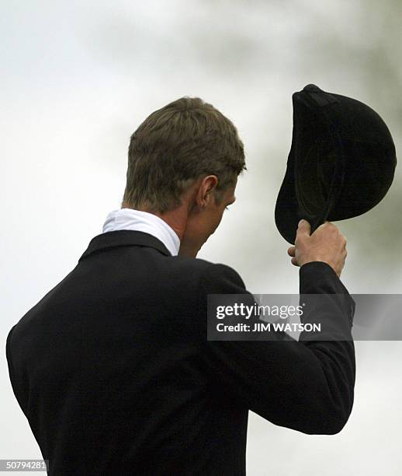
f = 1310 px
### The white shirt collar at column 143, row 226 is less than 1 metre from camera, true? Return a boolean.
false

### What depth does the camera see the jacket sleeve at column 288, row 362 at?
It's roughly 1.96 metres from the lens.

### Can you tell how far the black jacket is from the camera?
1.95 metres from the camera.

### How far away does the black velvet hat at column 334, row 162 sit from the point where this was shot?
Its depth is about 2.35 metres.

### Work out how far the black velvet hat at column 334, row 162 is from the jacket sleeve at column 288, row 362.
0.52 metres or so.

